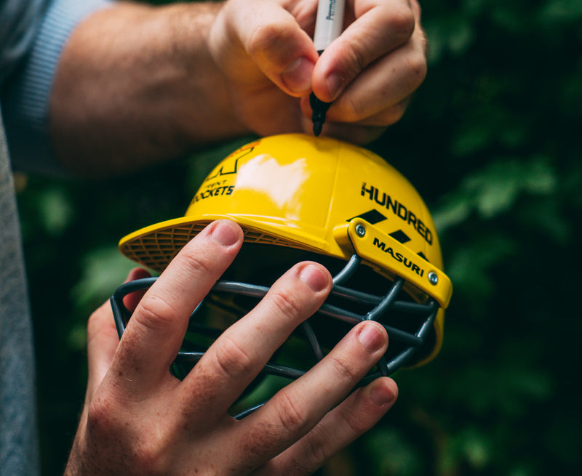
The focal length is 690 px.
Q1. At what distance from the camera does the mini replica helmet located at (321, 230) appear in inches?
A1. 10.7 inches

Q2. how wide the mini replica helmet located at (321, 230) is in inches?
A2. 3.9 inches

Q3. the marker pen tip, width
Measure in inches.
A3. 0.3 inches

